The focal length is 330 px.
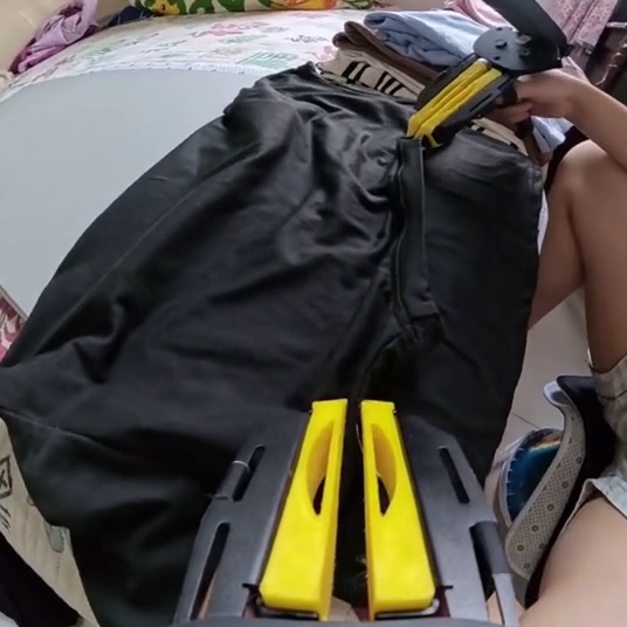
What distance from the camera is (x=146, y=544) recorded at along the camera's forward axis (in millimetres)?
120

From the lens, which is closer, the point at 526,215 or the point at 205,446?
the point at 205,446

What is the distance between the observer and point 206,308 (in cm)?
19.9

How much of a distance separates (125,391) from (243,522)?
13.8 cm

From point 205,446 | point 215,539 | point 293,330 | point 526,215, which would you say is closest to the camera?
point 215,539

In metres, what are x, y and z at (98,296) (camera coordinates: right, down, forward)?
(-0.140, -0.018, 0.194)

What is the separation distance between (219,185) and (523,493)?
2.205 ft

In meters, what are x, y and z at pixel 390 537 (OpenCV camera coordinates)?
(0.017, 0.049, 0.060)

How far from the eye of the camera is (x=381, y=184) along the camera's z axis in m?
0.272

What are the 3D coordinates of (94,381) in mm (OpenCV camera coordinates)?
(-133, 33, 172)

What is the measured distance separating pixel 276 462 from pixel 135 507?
0.100 metres

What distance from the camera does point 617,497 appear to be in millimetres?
210

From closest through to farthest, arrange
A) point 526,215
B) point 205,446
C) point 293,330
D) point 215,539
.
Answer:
point 215,539
point 205,446
point 293,330
point 526,215

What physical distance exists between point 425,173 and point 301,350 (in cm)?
21.3

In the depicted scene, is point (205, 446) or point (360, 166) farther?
point (360, 166)

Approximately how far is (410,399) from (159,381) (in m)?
0.142

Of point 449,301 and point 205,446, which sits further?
point 449,301

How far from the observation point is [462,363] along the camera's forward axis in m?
0.189

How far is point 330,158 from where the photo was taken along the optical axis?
11.13 inches

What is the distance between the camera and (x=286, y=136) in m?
0.276

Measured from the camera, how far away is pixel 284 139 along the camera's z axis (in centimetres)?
27.4

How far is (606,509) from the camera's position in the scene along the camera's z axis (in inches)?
8.26

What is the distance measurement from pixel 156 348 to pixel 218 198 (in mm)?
115
